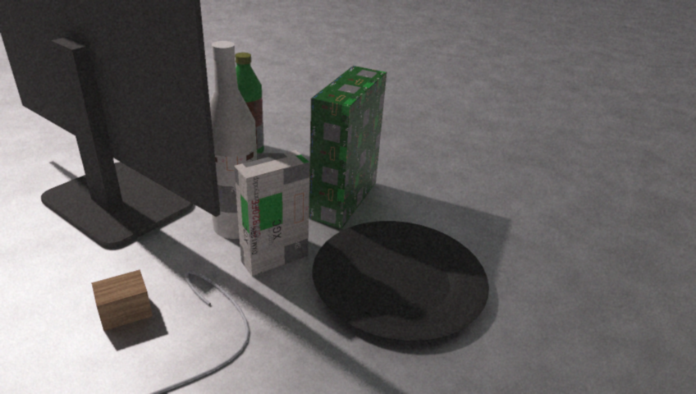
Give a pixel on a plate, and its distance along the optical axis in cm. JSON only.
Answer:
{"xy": [400, 280], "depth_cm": 77.7}

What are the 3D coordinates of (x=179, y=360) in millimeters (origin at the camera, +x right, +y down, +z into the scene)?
(-205, 199, 641)

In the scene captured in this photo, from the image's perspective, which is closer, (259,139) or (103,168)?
(103,168)

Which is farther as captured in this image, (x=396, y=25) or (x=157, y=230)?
(x=396, y=25)

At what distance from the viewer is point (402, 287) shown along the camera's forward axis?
30.09 inches

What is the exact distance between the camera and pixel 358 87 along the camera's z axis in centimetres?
82.3

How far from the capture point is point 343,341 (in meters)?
0.68

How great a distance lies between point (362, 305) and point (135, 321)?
0.984 ft

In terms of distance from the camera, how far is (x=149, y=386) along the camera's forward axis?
1.997 ft

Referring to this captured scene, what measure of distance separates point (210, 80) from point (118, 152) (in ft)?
2.05

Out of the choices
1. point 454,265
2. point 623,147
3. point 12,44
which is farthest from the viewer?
point 623,147

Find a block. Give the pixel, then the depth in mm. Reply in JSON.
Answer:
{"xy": [121, 300], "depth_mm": 661}

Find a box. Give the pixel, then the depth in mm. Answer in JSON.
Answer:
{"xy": [272, 210], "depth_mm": 732}

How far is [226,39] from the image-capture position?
1.69m

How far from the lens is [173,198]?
912 millimetres

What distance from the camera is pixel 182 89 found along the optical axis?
648mm

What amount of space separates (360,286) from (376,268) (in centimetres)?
4.6

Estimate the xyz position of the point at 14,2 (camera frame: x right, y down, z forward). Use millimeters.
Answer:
(-522, -305, 827)

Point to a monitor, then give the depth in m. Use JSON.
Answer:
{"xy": [119, 107], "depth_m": 0.761}

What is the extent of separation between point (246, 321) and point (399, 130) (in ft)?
2.15

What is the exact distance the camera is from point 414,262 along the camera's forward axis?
0.81 meters
